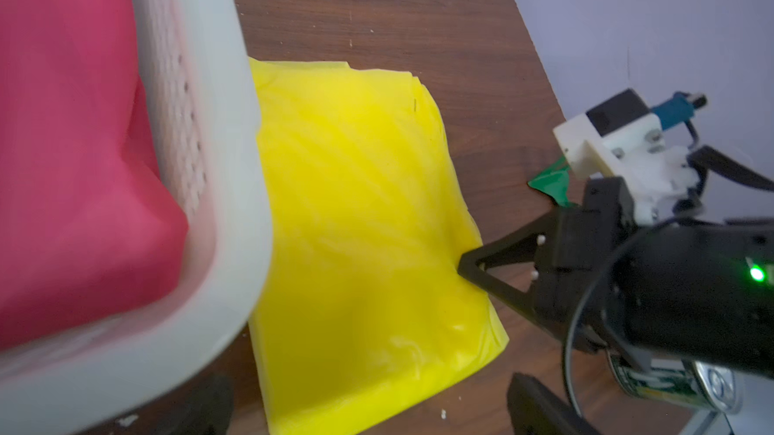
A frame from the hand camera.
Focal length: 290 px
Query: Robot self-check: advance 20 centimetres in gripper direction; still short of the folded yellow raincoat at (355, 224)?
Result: no
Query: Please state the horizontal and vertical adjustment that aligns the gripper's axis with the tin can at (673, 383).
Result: right 236 millimetres, then down 125 millimetres
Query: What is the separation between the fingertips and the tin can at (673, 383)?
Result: 279 millimetres
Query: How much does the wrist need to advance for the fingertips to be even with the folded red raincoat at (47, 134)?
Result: 29 millimetres
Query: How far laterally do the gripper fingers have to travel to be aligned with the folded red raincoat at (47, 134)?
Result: left 99 millimetres
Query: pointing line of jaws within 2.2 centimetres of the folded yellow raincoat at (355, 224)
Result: yes
